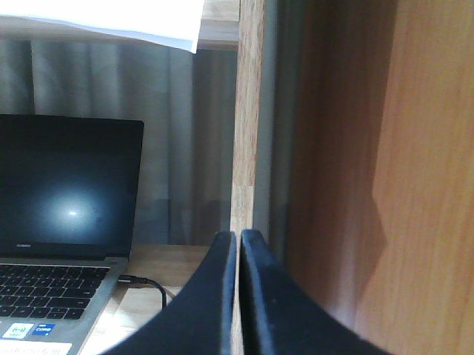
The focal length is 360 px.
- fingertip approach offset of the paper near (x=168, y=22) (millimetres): 137
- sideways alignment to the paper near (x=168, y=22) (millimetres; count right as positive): -40
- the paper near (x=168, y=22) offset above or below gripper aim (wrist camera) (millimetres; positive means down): -72
